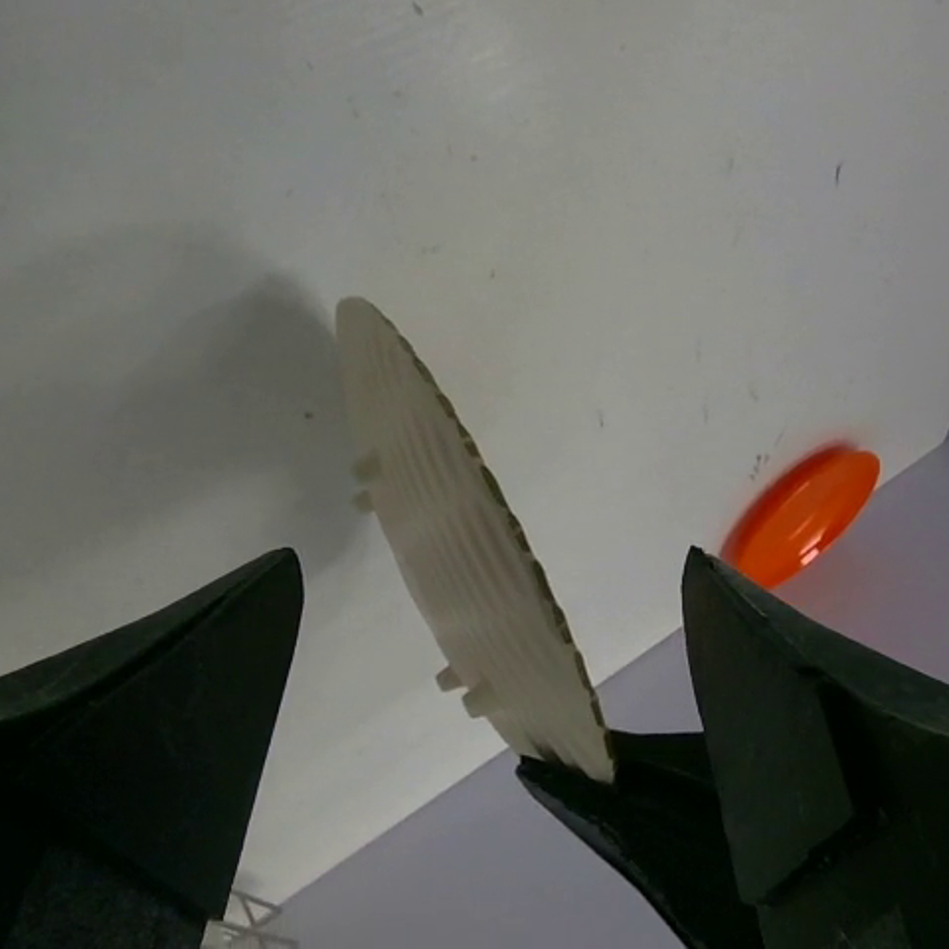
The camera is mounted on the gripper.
the woven plate at (459,544) offset from the jaw tips along pointing direction: 0.9 in.
lateral correction for the woven plate at (459,544): Left: 0.3 in.
